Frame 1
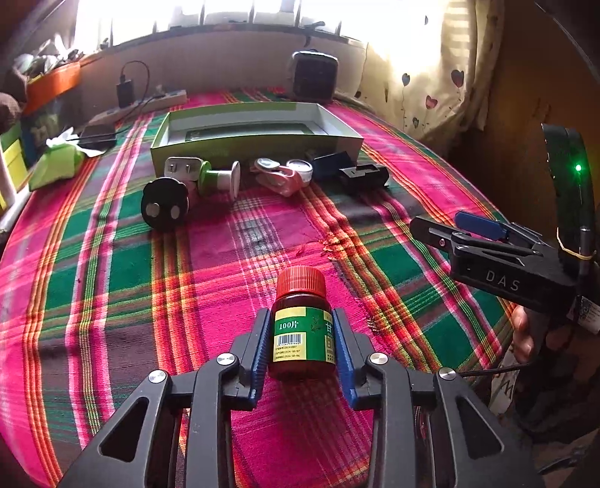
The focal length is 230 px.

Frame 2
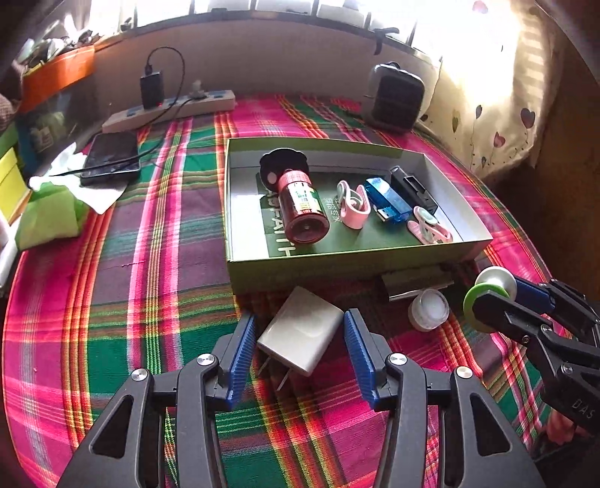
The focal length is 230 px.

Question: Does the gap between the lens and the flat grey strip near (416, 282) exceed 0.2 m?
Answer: No

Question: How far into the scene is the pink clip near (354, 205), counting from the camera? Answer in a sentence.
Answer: Seen from the camera, the pink clip near (354, 205) lies at a depth of 0.19 m.

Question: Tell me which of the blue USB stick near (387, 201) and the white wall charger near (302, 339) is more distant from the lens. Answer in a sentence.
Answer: Comparing the blue USB stick near (387, 201) with the white wall charger near (302, 339), the object at greater depth is the blue USB stick.

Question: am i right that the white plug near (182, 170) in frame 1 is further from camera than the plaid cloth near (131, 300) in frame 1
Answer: Yes

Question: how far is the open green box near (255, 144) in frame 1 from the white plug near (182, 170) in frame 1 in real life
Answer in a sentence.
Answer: The real-world distance between the white plug near (182, 170) in frame 1 and the open green box near (255, 144) in frame 1 is approximately 0.08 m.

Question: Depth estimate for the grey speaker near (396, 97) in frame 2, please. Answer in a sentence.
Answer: From where the picture was taken, the grey speaker near (396, 97) in frame 2 is about 0.33 m away.

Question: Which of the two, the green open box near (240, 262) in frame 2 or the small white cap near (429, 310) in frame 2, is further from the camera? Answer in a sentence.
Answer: Of the green open box near (240, 262) in frame 2 and the small white cap near (429, 310) in frame 2, the more remote from the camera is the small white cap.

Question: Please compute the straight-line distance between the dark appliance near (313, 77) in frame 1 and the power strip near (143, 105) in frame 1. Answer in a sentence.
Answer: The direct distance between the dark appliance near (313, 77) in frame 1 and the power strip near (143, 105) in frame 1 works out to 0.40 m.

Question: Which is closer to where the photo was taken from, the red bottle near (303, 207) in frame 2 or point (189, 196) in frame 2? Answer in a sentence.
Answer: Measured from the camera, the closer of the red bottle near (303, 207) in frame 2 and point (189, 196) in frame 2 is the red bottle near (303, 207) in frame 2.

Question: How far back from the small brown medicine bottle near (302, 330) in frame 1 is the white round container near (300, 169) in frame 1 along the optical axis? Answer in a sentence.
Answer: The depth of the white round container near (300, 169) in frame 1 exceeds that of the small brown medicine bottle near (302, 330) in frame 1 by 0.11 m.

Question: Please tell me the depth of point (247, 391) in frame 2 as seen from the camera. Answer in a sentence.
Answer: The picture puts point (247, 391) in frame 2 at a depth of 0.11 m.

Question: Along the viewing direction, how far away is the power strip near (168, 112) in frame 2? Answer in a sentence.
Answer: The power strip near (168, 112) in frame 2 is at a depth of 0.29 m.

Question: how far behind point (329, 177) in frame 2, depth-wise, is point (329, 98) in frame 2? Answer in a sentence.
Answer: Relative to the camera, point (329, 98) in frame 2 is deeper than point (329, 177) in frame 2 by 0.24 m.

